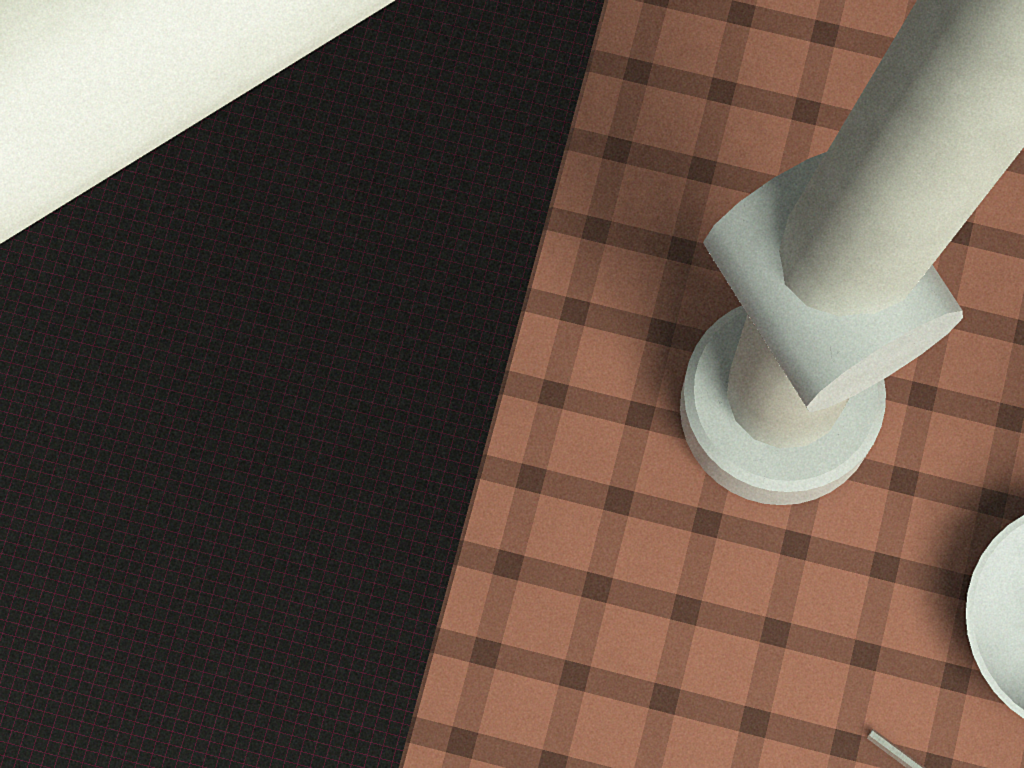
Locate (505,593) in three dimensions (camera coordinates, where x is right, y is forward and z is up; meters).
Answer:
(-0.003, 1.015, -0.092)

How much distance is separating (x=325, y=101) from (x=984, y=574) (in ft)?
3.79

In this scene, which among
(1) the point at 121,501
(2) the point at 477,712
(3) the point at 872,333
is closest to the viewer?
(3) the point at 872,333

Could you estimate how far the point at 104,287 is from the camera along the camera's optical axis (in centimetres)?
199.5

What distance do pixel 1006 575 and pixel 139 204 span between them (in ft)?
3.83

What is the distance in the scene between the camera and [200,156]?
2.03m

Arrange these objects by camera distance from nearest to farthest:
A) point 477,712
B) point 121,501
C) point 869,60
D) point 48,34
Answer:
1. point 48,34
2. point 477,712
3. point 869,60
4. point 121,501

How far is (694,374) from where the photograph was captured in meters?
1.00

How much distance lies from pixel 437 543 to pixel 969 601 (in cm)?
98.5

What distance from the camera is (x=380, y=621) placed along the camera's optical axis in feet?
6.29

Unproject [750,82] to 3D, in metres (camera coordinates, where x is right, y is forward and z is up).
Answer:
(0.110, 1.076, 0.140)

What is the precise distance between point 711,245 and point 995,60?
0.729ft

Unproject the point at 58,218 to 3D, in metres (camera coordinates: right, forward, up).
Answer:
(-0.393, 2.012, 0.143)

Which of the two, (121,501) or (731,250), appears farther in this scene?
(121,501)

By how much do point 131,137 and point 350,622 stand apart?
1585 mm

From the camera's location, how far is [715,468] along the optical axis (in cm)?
100.5

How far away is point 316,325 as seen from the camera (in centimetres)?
198.5

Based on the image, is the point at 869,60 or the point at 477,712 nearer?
the point at 477,712

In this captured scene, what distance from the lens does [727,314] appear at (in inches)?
39.92

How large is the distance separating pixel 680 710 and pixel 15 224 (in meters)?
0.68

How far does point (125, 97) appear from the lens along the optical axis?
1.131ft

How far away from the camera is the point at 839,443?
0.99 m

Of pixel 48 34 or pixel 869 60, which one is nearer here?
pixel 48 34
